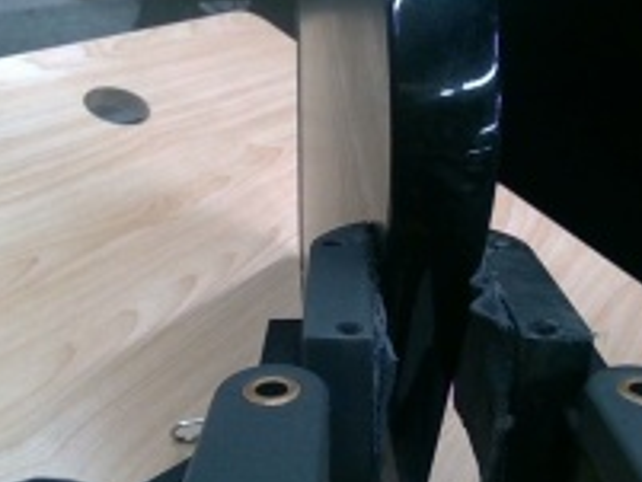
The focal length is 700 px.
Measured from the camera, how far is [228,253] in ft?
1.51

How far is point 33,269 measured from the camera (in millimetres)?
398

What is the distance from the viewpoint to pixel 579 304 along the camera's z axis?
1.805 ft

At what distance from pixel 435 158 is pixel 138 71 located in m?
0.54

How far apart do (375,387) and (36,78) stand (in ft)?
1.72

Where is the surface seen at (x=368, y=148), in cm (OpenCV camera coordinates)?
(0.7, -1.3, 10.1)

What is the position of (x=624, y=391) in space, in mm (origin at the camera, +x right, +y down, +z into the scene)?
(33, 16, 73)

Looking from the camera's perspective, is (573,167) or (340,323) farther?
(573,167)

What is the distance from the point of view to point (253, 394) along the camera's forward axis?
0.239 feet

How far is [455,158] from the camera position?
0.09 meters

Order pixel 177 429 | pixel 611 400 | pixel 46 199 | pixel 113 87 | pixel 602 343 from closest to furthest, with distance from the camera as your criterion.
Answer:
pixel 611 400
pixel 177 429
pixel 46 199
pixel 602 343
pixel 113 87

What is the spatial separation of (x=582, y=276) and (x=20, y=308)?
436mm

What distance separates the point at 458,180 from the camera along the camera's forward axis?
0.09 meters

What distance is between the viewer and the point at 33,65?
1.788 feet

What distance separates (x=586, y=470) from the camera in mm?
75

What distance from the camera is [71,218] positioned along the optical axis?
439 millimetres

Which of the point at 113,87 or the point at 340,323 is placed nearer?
the point at 340,323

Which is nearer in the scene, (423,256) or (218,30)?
(423,256)

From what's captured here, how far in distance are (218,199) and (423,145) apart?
1.387 ft

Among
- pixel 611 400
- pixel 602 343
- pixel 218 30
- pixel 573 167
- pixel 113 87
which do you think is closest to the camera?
pixel 611 400

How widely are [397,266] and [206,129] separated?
0.49 meters

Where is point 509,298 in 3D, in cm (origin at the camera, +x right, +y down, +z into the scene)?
(2.4, 0.7, 8.7)

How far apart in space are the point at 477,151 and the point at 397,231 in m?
0.01
